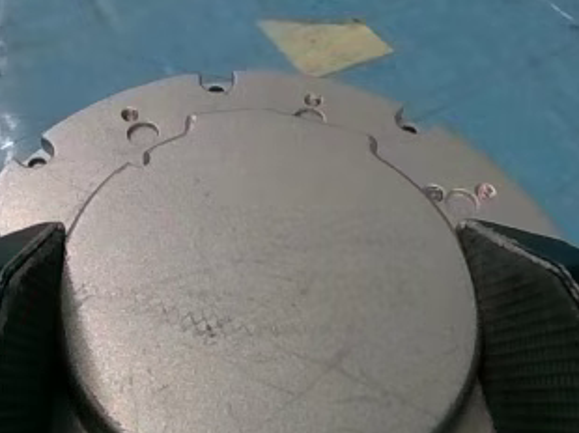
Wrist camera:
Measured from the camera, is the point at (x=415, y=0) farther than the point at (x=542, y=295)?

yes

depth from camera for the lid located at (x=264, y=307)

approx. 9.3 cm

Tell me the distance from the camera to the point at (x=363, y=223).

approx. 10.2 cm

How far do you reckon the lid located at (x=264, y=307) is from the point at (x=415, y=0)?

approx. 14.0 cm

